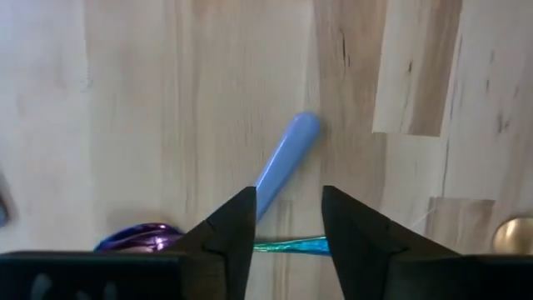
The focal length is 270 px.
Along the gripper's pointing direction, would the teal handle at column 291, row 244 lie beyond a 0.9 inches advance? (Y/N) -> Y
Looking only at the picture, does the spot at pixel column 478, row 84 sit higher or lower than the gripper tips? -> higher
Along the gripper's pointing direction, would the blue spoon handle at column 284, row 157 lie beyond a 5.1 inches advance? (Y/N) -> N
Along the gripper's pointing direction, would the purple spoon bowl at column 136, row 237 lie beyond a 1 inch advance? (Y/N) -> Y
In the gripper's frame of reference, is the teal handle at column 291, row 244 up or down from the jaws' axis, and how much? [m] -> down by 0.065 metres
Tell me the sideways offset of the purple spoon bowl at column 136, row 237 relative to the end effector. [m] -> left by 0.096 metres
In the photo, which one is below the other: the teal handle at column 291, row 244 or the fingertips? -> the teal handle at column 291, row 244
